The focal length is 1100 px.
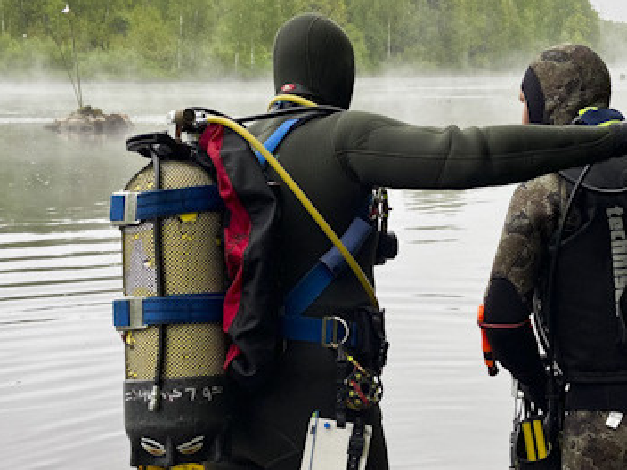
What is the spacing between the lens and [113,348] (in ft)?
30.2

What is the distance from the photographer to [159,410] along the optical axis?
10.0ft

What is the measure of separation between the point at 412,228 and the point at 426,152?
14.2 m

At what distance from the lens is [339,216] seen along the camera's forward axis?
3146mm

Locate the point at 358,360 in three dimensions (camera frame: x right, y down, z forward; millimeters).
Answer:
(135, 372, 3241)

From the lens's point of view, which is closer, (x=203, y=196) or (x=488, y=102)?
(x=203, y=196)

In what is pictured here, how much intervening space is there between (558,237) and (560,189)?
149mm

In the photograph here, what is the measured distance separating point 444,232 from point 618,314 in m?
13.2

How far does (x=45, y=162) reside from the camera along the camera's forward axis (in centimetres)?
3134

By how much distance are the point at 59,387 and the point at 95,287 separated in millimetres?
4094

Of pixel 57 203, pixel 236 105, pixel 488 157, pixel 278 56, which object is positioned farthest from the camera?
pixel 236 105

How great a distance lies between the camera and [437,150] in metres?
2.89

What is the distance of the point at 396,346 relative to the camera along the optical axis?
9.18 meters

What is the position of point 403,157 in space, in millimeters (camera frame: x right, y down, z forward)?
(242, -207, 2940)

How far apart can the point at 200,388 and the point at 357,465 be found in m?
0.49

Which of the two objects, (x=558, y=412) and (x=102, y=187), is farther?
(x=102, y=187)

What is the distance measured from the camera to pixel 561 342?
11.3 ft

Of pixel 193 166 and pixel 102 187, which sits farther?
pixel 102 187

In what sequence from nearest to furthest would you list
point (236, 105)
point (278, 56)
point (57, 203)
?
1. point (278, 56)
2. point (57, 203)
3. point (236, 105)

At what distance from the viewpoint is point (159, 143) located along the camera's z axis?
3.08 meters

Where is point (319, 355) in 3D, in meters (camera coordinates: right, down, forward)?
(0.02, 0.35, 3.18)

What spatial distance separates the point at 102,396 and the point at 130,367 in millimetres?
4917

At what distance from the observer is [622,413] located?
329 centimetres
